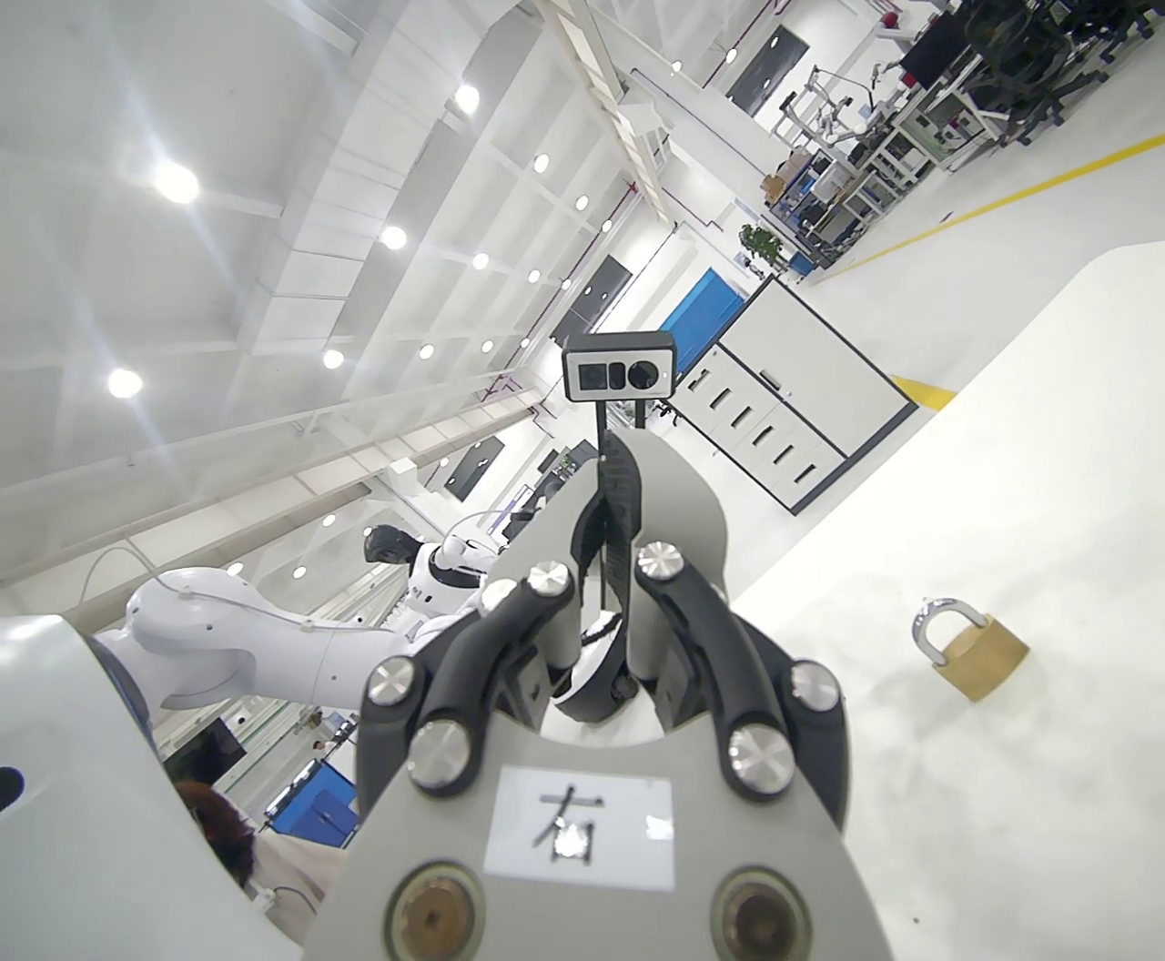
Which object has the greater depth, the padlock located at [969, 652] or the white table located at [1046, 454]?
white table
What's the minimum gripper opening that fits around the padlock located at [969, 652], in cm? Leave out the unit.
4.3
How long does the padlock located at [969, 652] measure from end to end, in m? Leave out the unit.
0.061
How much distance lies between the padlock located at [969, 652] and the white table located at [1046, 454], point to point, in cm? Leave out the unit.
18.1
